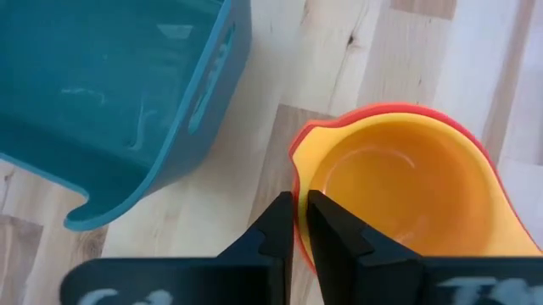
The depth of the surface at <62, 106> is 0.18 meters.
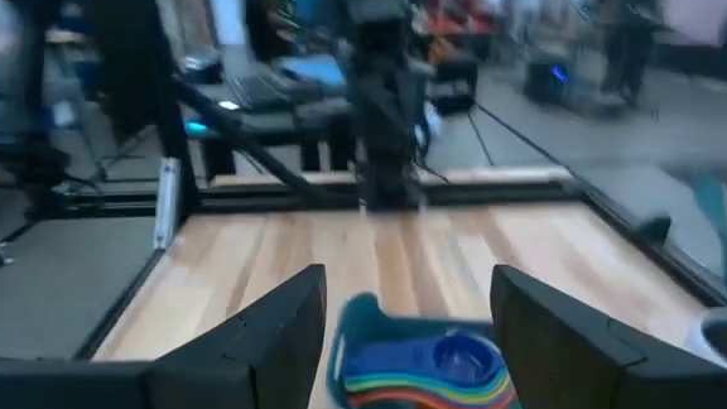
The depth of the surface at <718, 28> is 3.58 meters.
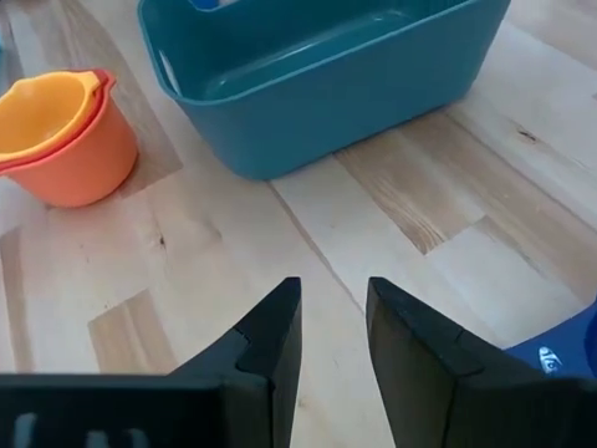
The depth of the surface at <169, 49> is 0.26 meters.
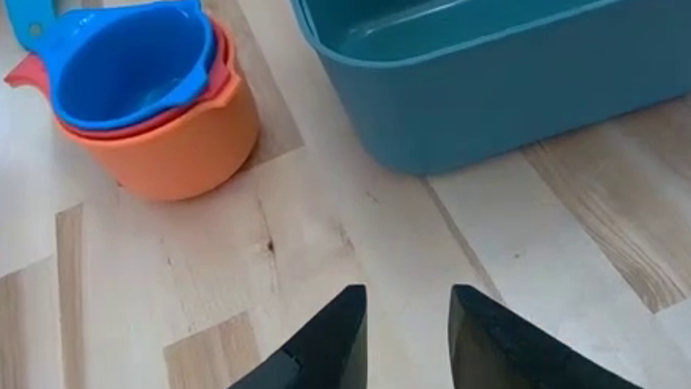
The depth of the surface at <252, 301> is 0.21 meters.
